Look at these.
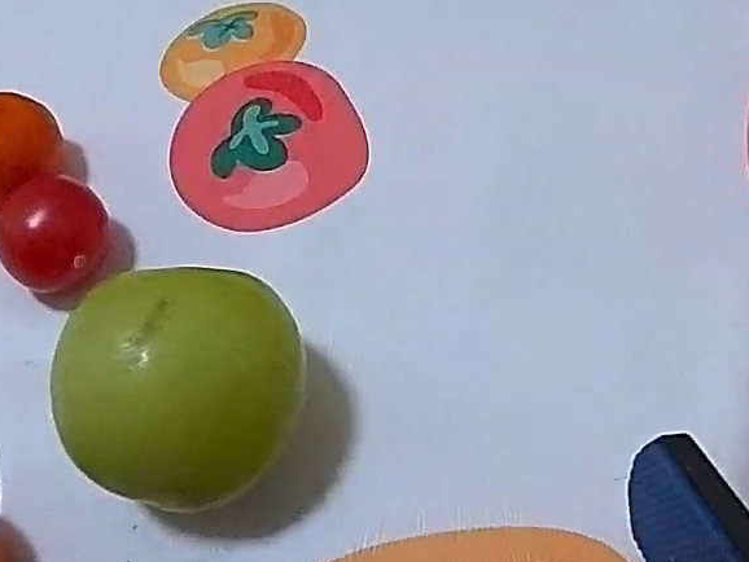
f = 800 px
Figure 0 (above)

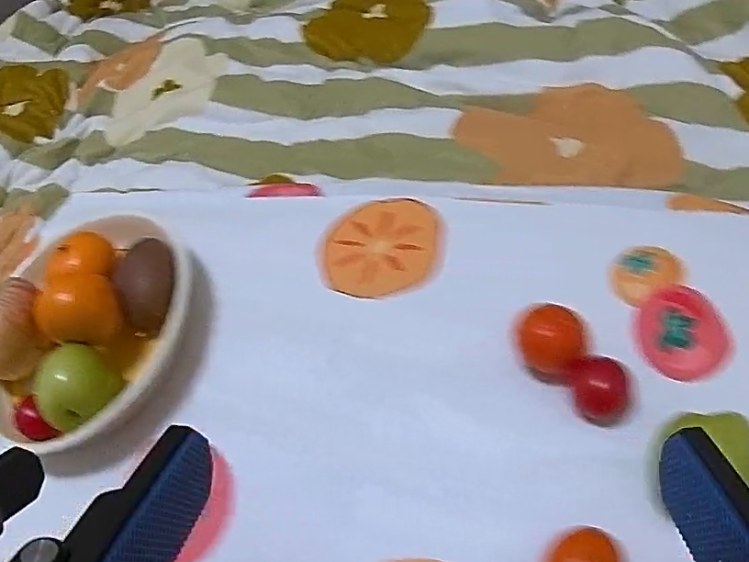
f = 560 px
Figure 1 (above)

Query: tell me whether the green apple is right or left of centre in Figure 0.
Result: left
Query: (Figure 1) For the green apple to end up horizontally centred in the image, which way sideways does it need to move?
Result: right
